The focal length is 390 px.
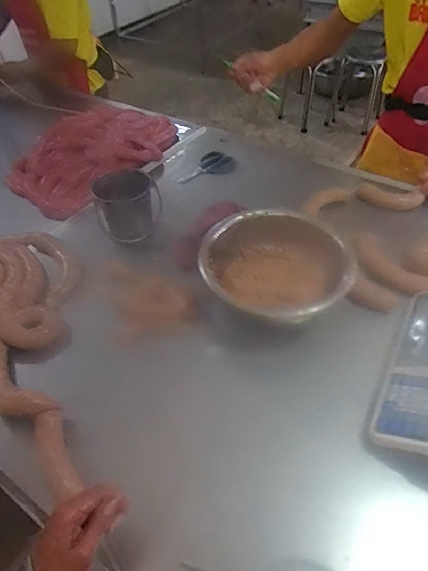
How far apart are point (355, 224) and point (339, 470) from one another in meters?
0.625

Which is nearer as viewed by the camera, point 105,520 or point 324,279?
point 105,520

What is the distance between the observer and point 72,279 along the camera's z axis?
33.65 inches

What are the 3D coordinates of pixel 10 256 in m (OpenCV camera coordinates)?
(-0.445, -0.063, 0.862)

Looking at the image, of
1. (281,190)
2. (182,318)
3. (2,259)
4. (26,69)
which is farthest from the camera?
(26,69)

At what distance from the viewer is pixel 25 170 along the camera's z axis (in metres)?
1.155

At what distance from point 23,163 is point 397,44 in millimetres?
1051

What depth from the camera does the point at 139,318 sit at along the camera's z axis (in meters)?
0.764

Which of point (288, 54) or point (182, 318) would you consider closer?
point (182, 318)

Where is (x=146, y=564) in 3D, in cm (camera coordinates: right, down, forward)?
(-8.7, 36.0, 50.9)

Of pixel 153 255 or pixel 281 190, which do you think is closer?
pixel 153 255

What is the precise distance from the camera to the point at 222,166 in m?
1.159

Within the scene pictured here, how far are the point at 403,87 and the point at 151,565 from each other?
3.784ft

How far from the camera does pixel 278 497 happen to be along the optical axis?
0.579 m

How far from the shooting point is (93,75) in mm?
1664

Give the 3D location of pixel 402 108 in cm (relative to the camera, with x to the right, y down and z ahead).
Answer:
(50.0, -47.1, 104.9)

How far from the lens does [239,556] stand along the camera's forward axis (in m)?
0.526

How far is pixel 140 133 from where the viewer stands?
1223 mm

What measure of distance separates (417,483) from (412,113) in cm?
90.1

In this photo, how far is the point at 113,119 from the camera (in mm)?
1216

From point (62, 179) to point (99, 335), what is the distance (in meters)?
0.542

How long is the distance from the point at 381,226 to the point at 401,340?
1.331 ft

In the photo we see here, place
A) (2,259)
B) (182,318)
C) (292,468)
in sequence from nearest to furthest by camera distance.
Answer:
(292,468), (182,318), (2,259)
